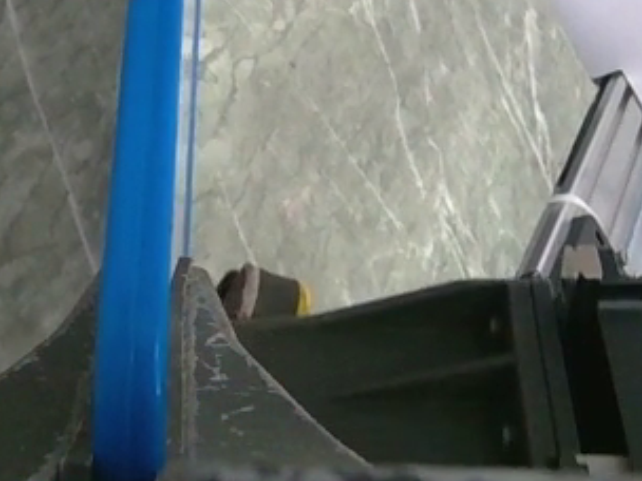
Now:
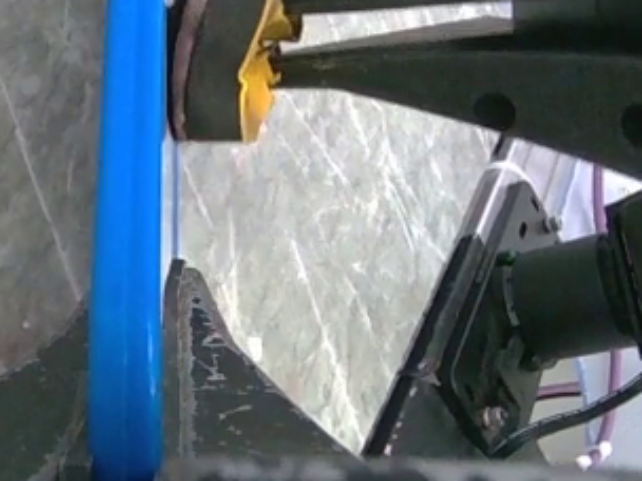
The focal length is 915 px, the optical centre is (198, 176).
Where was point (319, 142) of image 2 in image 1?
[373, 188]
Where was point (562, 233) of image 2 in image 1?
[629, 268]
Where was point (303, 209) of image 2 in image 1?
[355, 257]
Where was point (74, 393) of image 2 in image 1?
on the gripper
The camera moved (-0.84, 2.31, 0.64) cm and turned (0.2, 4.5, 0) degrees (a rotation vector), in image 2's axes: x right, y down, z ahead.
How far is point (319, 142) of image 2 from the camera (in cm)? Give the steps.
In image 1: (373, 188)
Lens distortion: small
With the camera's turn undone = (373, 188) rotated by (-0.2, -4.5, 0) degrees = (299, 191)
Parallax in y = 191 - 142 = 49 px
Pixels from centre = 191 - 176 = 15 px
Depth = (focal length * move down - pixels from centre * move ahead) / parallax = (915 * 2.31 - 15 * 0.64) / 49 = (2113.65 - 9.6) / 49 = 2104.05 / 49 = 42.9 cm
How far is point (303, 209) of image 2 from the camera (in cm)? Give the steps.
In image 1: (355, 257)
Lens distortion: small
With the camera's turn undone = (355, 257) rotated by (-0.2, -4.5, 0) degrees = (282, 259)
Parallax in y = 259 - 209 = 50 px
Pixels from centre = 259 - 176 = 83 px
Depth = (focal length * move down - pixels from centre * move ahead) / parallax = (915 * 2.31 - 83 * 0.64) / 50 = (2113.65 - 53.12) / 50 = 2060.53 / 50 = 41.2 cm
